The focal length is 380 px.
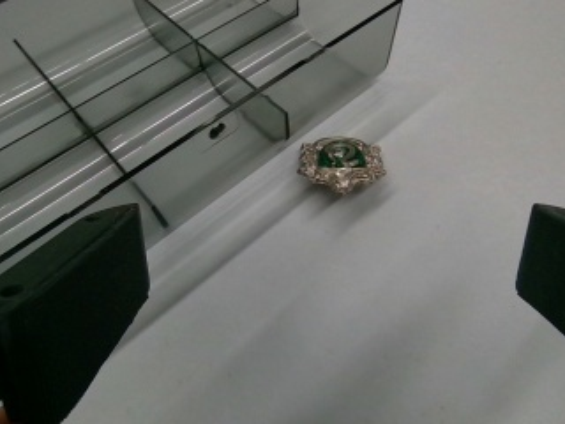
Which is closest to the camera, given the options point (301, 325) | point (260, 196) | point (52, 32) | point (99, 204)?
point (99, 204)

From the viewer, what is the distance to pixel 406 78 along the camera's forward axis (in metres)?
0.184

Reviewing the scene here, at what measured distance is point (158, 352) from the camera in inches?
5.08

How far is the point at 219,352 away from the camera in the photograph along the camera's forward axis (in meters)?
0.128

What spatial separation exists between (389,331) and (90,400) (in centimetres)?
9.9

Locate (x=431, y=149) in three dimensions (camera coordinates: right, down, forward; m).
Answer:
(0.065, -0.027, 0.163)

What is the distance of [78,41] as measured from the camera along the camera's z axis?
0.208m

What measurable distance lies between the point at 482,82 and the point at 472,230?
0.083 metres

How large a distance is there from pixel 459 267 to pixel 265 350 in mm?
75

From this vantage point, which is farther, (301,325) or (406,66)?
(406,66)

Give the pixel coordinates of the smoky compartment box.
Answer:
(106, 98)

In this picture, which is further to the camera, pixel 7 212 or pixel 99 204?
pixel 7 212

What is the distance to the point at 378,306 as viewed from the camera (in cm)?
13.1

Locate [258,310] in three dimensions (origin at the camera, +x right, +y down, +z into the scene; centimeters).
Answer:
(-0.8, 3.4, 13.4)

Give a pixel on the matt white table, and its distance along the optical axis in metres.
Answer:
[475, 106], 0.172 metres

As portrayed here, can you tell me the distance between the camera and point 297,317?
0.132m

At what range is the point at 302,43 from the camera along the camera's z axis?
0.197 meters

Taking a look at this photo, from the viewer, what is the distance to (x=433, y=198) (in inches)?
5.93

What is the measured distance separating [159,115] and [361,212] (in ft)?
0.333
